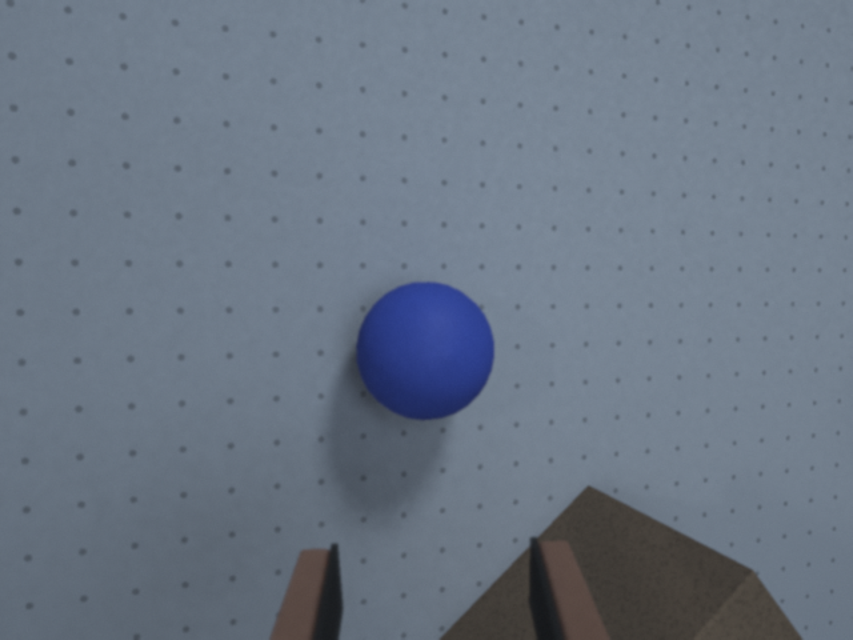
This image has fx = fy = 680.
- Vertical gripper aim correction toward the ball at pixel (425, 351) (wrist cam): up
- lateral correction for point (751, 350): right
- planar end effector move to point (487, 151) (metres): right by 0.021, up by 0.064
